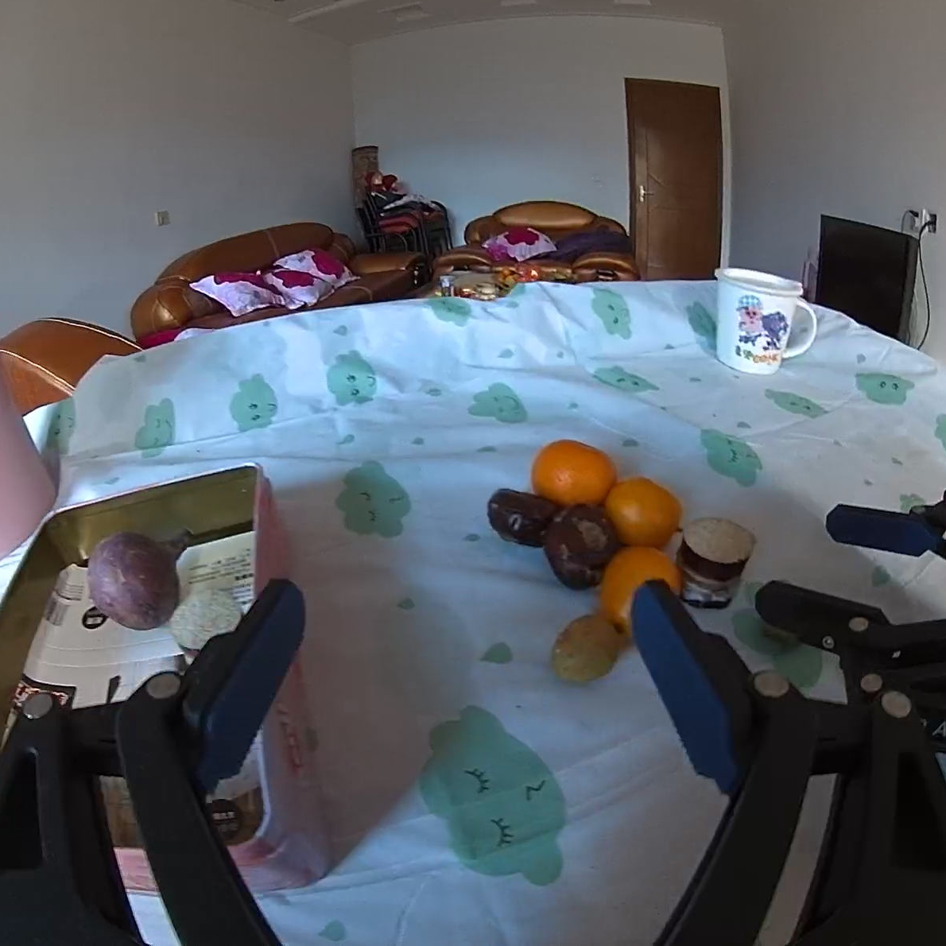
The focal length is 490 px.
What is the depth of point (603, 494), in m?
0.244
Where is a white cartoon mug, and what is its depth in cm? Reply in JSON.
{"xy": [759, 305], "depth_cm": 39.8}
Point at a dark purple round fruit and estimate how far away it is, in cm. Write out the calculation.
Pixel: (521, 517)
Endpoints: (513, 542), (527, 493)
Size in the image = sqrt((527 - 513)**2 + (542 - 493)**2) = 51 px
Real size ~ 2.6 cm
Depth = focal length * real size / size in the image = 490 * 2.6 / 51 = 25.0 cm
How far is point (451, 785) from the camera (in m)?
0.138
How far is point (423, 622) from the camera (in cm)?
20.6
